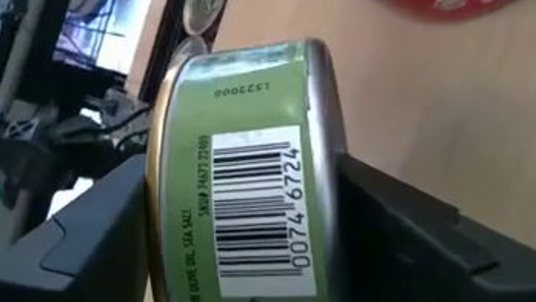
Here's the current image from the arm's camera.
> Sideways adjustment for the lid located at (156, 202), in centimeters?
1.8 centimeters left.
